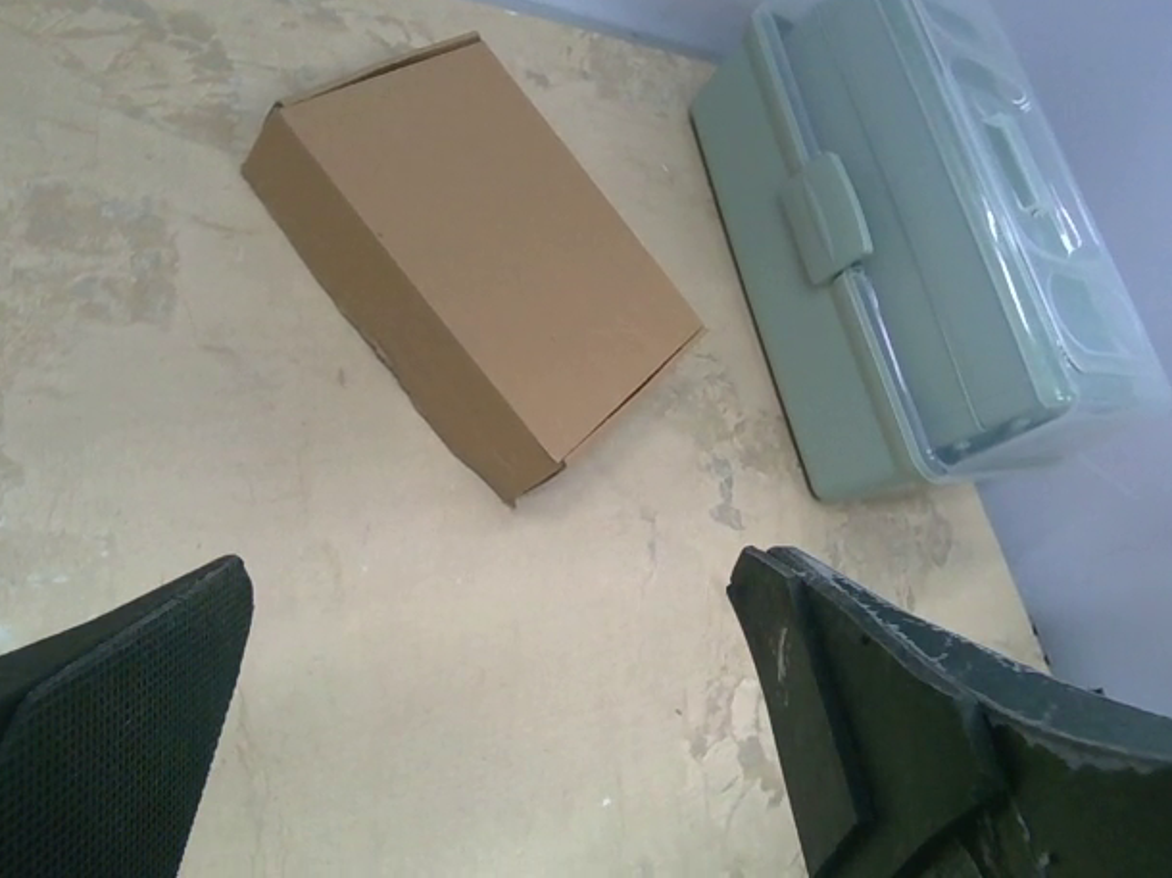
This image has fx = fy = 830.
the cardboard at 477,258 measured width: 25.5 cm
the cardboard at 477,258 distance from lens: 49.1 cm
